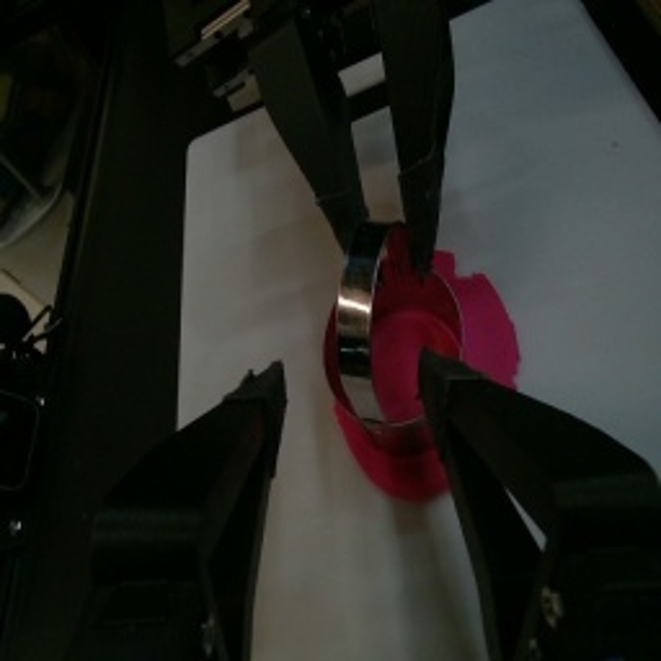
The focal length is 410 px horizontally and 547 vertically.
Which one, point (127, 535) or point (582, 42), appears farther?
point (582, 42)

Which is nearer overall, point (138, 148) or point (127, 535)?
point (127, 535)

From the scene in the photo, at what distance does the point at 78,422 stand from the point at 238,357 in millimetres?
115

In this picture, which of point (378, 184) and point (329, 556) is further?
point (378, 184)

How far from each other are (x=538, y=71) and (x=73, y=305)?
353mm

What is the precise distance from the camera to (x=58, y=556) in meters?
0.23

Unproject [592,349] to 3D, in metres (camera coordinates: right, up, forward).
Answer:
(0.121, -0.006, 0.184)

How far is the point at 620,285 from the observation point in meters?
0.19

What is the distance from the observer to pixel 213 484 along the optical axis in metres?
0.08

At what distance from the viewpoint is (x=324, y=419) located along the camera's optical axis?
214mm

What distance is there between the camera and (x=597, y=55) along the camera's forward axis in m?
0.25

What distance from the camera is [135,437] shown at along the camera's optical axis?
0.24 metres

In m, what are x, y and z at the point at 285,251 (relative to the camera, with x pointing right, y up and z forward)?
(-0.028, 0.039, 0.267)

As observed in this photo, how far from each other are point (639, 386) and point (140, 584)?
0.20 meters

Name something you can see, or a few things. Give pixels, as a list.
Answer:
- dough (468,324)
- cutter (360,313)

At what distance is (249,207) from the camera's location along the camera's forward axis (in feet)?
0.96

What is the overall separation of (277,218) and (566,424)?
0.736 feet

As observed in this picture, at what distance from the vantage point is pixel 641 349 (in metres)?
0.18
